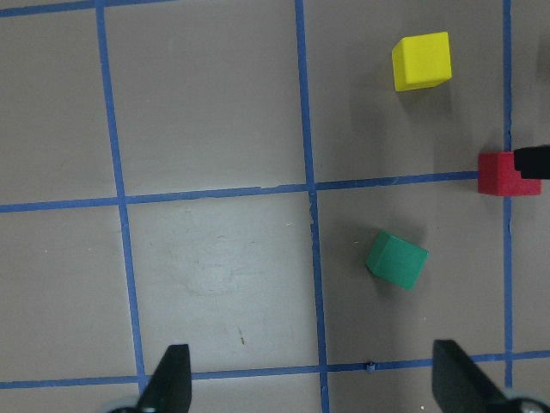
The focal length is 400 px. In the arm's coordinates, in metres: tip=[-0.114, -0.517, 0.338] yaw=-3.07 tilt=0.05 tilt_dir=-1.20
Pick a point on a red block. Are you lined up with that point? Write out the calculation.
Red block: at (499, 178)
Spot straight below the gripper: (293, 236)
Error right in the image ≈ 0.228 m
Error up in the image ≈ 0.068 m
Image right, in the arm's axes = (cos(yaw), sin(yaw)) = (cos(-3.07), sin(-3.07)) = (-0.997, -0.072)
Image up, in the arm's axes = (-sin(yaw), cos(yaw)) = (0.072, -0.997)
Move = error right × image right + error up × image up = 0.228 × (-0.997, -0.072) + 0.068 × (0.072, -0.997) = (-0.222, -0.084) m
Goal = tip + move = (-0.114, -0.517) + (-0.222, -0.084) = (-0.336, -0.601) m
Length of the move = √((-0.222)² + (-0.084)²) = 0.237 m
Lined up (within 0.02 m)? 0.237 ≥ 0.02, so no
